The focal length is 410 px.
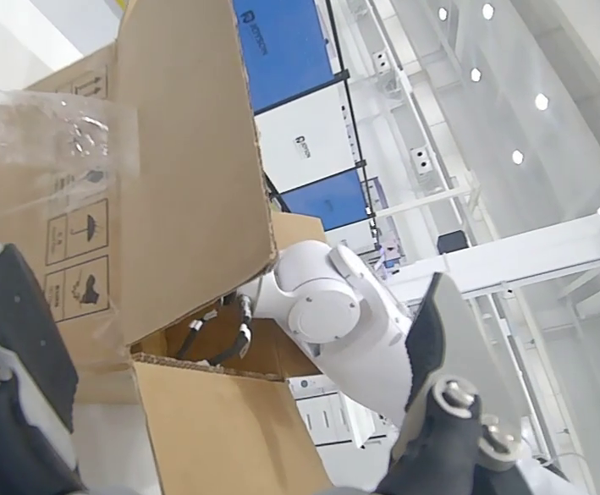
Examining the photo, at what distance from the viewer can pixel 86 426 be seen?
1.162 ft

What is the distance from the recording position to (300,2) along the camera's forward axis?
2642 millimetres

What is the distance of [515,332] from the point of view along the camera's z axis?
21.280 ft

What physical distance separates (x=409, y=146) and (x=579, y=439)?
461.9 centimetres

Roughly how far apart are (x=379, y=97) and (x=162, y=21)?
7.039 m

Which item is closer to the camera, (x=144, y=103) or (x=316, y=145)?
(x=144, y=103)

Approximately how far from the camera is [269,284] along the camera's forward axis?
0.414 metres

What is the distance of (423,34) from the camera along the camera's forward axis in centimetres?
705.8

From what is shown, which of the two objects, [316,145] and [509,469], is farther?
[316,145]

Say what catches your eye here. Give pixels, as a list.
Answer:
- crumpled clear film (47, 132)

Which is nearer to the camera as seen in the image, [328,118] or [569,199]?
[328,118]

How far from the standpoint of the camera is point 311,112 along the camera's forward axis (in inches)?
139.54

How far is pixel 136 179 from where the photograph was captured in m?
0.219

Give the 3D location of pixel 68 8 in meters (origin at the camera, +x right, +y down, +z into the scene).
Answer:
(-1.020, -1.082, 1.644)

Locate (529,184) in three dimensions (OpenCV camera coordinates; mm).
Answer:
(3189, -878, 6244)

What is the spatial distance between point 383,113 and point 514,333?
387.3 centimetres

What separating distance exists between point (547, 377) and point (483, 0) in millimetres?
5320

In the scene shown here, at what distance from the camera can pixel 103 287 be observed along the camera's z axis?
21.2 centimetres
